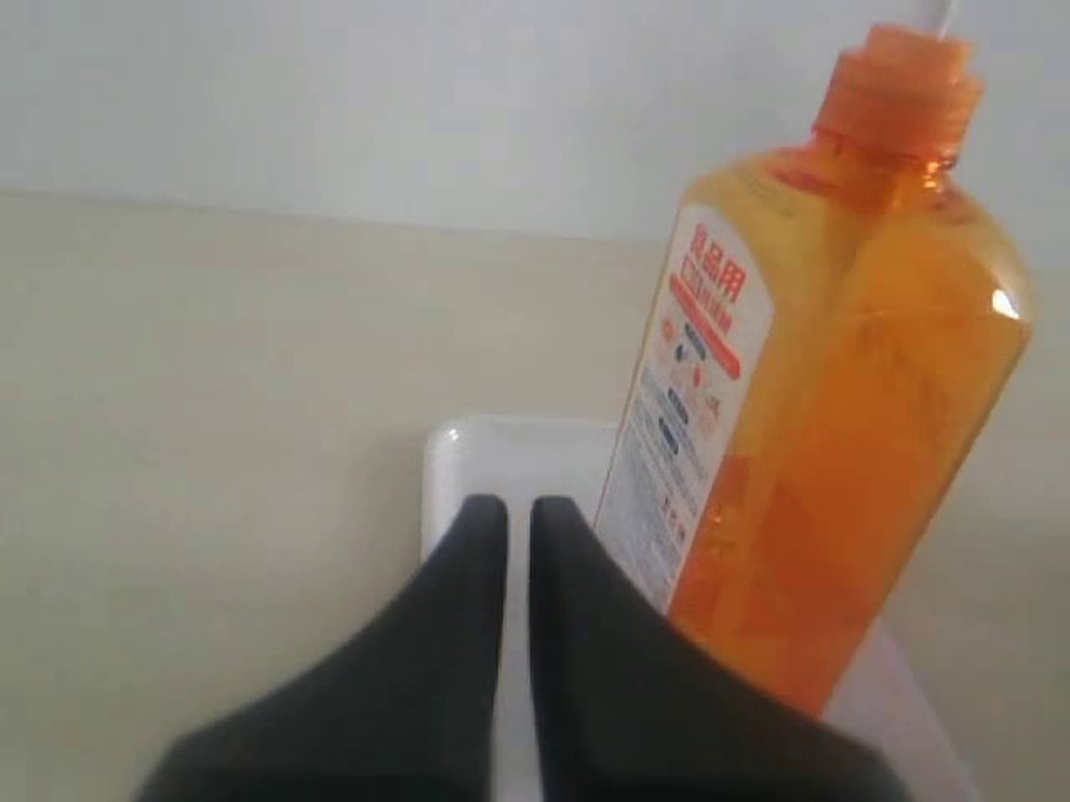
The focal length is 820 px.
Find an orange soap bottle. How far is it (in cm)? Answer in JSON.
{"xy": [820, 420], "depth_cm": 20.6}
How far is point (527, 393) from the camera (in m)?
0.492
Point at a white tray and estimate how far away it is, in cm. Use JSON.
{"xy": [504, 460], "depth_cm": 43.4}
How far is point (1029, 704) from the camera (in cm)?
34.2
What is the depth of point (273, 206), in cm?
66.8
